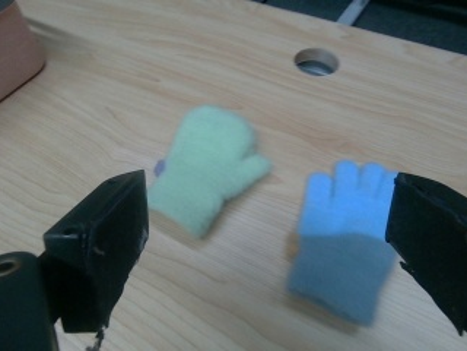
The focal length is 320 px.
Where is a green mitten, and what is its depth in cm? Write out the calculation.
Location: (216, 164)
Edges: (171, 147), (241, 191)
Size in pixels = sqrt((241 - 171)^2 + (191 - 147)^2) = 83 px
True size: about 7.0 cm
Depth = focal length * true size / size in pixels = 320 * 7.0 / 83 = 27.0 cm
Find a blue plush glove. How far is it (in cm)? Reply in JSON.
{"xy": [345, 259], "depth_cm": 21.0}
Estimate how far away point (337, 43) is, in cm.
36.9
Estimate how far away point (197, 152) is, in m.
0.26
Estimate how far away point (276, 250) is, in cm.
23.0
